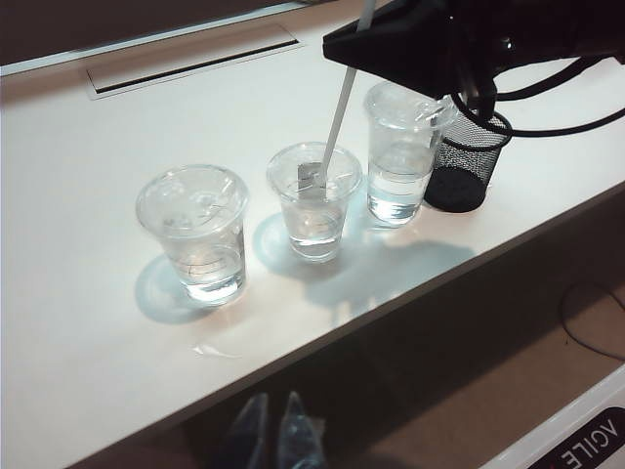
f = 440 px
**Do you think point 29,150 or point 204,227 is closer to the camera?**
point 204,227

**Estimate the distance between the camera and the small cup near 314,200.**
426 mm

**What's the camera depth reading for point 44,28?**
753 mm

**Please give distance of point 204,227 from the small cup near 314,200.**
108 mm

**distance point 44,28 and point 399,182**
682 mm

